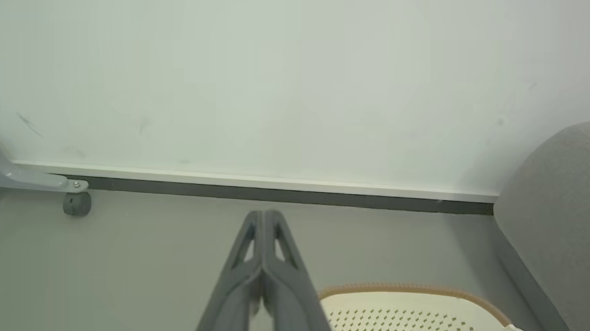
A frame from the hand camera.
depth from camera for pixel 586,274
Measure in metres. Roughly 0.475m.
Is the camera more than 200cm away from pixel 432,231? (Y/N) N.
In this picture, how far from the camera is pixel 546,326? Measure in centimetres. Roughly 54.9cm.
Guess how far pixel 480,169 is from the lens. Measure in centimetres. Roughly 78.2cm.
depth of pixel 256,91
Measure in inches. Roughly 25.9in.
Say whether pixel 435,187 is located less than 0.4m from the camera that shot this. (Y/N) N.
